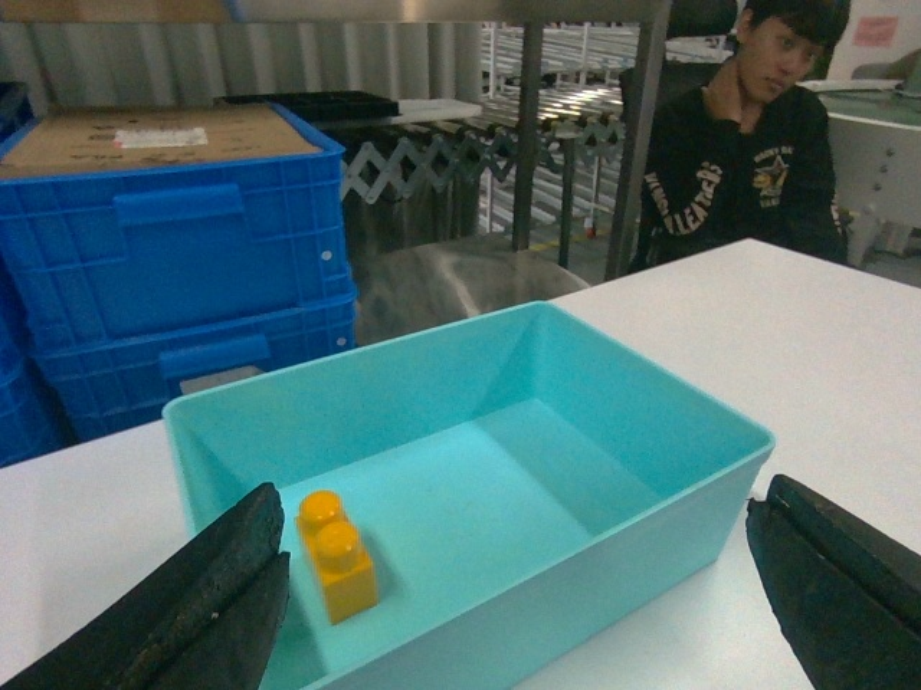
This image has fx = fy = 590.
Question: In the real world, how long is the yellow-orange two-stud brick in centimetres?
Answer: 7.7

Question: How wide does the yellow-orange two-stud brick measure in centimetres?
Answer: 3.2

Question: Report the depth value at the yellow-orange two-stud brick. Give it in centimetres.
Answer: 33.5

